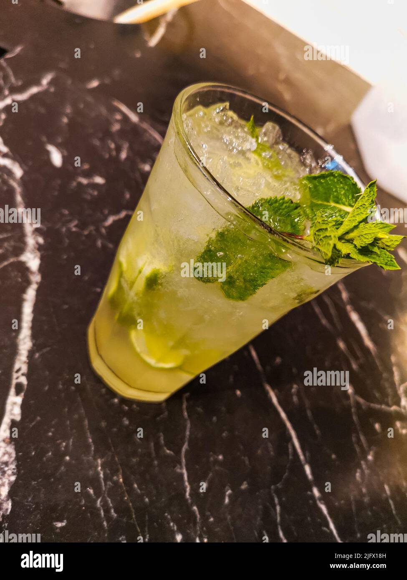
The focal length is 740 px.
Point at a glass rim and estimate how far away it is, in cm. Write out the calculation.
Location: (230, 195)
Edges: (184, 89), (359, 267)
Size in pixels = sqrt((359 - 184)^2 + (267 - 89)^2) = 250 px
True size: about 9.9 cm
Depth = focal length * true size / size in pixels = 740 * 9.9 / 250 = 29.3 cm
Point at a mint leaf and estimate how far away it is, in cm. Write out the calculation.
Location: (241, 263)
Edges: (206, 245), (271, 278)
Size in pixels = sqrt((271 - 206)^2 + (278 - 245)^2) = 73 px
True size: about 2.9 cm
Depth = focal length * true size / size in pixels = 740 * 2.9 / 73 = 29.4 cm
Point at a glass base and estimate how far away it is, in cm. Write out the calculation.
Location: (114, 377)
Edges: (87, 347), (160, 402)
Size in pixels = sqrt((160 - 87)^2 + (402 - 347)^2) = 91 px
True size: about 4.8 cm
Depth = focal length * true size / size in pixels = 740 * 4.8 / 91 = 39.0 cm
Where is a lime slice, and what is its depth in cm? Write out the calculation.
Location: (157, 349)
Edges: (129, 334), (182, 364)
Size in pixels = sqrt((182 - 129)^2 + (364 - 334)^2) = 61 px
True size: about 2.9 cm
Depth = focal length * true size / size in pixels = 740 * 2.9 / 61 = 35.2 cm
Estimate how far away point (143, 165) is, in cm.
48.2
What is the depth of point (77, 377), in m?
0.39
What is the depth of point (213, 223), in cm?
29.2
